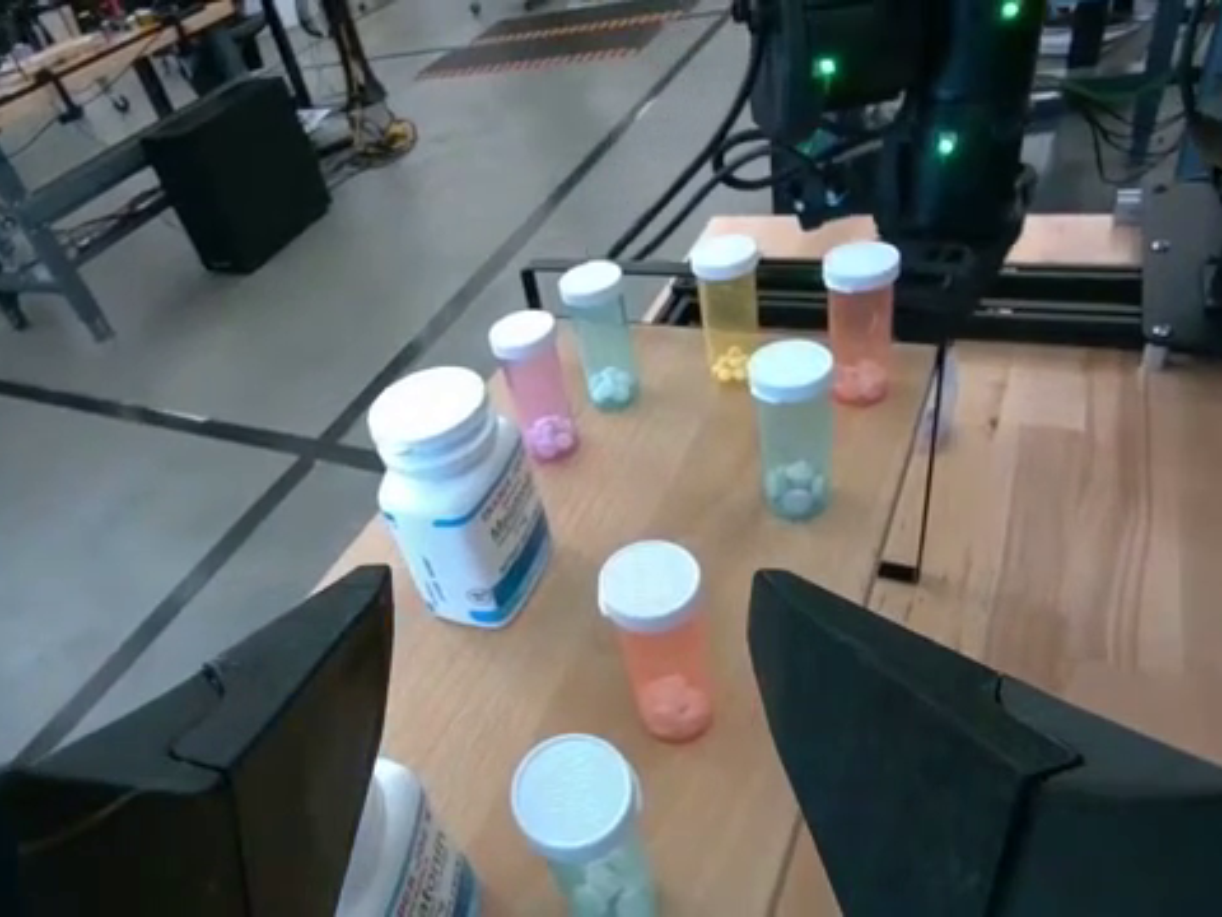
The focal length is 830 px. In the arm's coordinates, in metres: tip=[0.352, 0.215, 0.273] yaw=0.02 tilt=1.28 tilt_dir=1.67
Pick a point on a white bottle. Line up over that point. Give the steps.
White bottle: at (459, 497)
Spot straight below the gripper: below the picture
Gap right in the picture: about -0.048 m
Gap up in the picture: about 0.122 m
Picture right, in the arm's axes = (cos(yaw), sin(yaw)) = (cos(0.02), sin(0.02)) = (1.000, 0.020)
Picture up, in the arm's axes = (-sin(yaw), cos(yaw)) = (-0.020, 1.000)
Move = gap right * picture right + gap up * picture up = -0.048 * (1.000, 0.020) + 0.122 * (-0.020, 1.000) = (-0.050, 0.121) m
New position = tip + move = (0.352, 0.215) + (-0.050, 0.121) = (0.302, 0.336) m
Length of the move = sqrt((-0.050)^2 + 0.121^2) = 0.131 m
Already lined up (within 0.02 m)? 0.131 >= 0.02, so no
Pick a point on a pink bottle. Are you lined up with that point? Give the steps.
Pink bottle: at (859, 263)
Spot straight below the gripper: below the picture
Gap right in the picture: about 0.102 m
Gap up in the picture: about 0.214 m
Picture right, in the arm's axes = (cos(yaw), sin(yaw)) = (cos(0.02), sin(0.02)) = (1.000, 0.020)
Picture up, in the arm's axes = (-sin(yaw), cos(yaw)) = (-0.020, 1.000)
Move = gap right * picture right + gap up * picture up = 0.102 * (1.000, 0.020) + 0.214 * (-0.020, 1.000) = (0.098, 0.216) m
New position = tip + move = (0.352, 0.215) + (0.098, 0.216) = (0.450, 0.431) m
Length of the move = sqrt(0.098^2 + 0.216^2) = 0.237 m
Lined up (within 0.02 m)? 0.237 >= 0.02, so no
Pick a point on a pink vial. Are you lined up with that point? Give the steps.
Pink vial: at (525, 332)
Spot straight below the gripper: below the picture
Gap right in the picture: about -0.025 m
Gap up in the picture: about 0.217 m
Picture right, in the arm's axes = (cos(yaw), sin(yaw)) = (cos(0.02), sin(0.02)) = (1.000, 0.020)
Picture up, in the arm's axes = (-sin(yaw), cos(yaw)) = (-0.020, 1.000)
Move = gap right * picture right + gap up * picture up = -0.025 * (1.000, 0.020) + 0.217 * (-0.020, 1.000) = (-0.029, 0.216) m
New position = tip + move = (0.352, 0.215) + (-0.029, 0.216) = (0.323, 0.431) m
Length of the move = sqrt((-0.029)^2 + 0.216^2) = 0.218 m
Lined up (within 0.02 m)? 0.218 >= 0.02, so no
